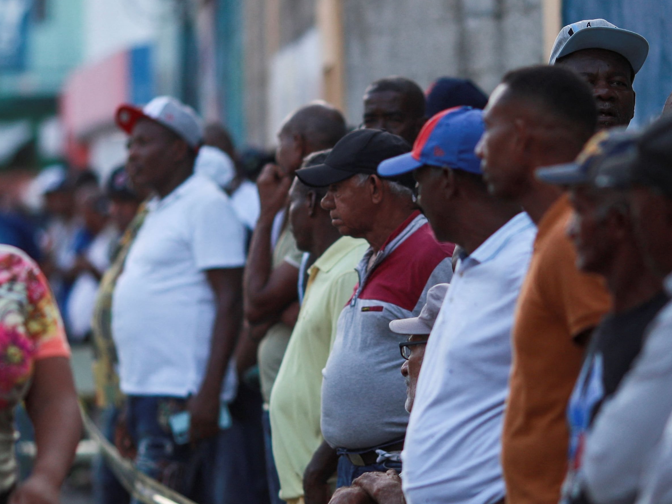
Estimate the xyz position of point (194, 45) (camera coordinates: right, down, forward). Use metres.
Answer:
(-1.93, -2.81, 23.33)

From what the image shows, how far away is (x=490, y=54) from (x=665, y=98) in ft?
7.85

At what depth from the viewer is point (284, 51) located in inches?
584

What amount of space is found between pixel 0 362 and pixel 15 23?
4809 cm

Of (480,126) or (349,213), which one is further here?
(349,213)

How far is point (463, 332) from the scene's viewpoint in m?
4.11

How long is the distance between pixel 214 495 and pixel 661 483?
5525 mm

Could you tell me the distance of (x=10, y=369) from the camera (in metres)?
3.85

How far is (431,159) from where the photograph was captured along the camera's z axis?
429cm

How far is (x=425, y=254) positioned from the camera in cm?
543

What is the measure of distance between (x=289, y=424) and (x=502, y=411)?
87.2 inches

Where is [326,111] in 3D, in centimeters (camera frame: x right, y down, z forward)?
(-4, -61, 735)

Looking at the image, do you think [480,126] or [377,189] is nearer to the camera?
[480,126]

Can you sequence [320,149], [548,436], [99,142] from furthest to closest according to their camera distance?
[99,142] > [320,149] > [548,436]

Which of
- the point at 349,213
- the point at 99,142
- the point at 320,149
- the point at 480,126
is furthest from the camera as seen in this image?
the point at 99,142

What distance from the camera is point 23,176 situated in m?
46.9

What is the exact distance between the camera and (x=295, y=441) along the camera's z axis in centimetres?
616

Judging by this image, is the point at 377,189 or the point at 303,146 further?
the point at 303,146

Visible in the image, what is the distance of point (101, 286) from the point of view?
8356 millimetres

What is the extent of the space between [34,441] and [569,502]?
1.64 m

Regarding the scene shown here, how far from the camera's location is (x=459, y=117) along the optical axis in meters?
4.32

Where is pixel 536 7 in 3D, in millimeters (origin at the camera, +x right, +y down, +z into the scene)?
(1060, -1289, 8978)

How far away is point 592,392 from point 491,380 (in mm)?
743
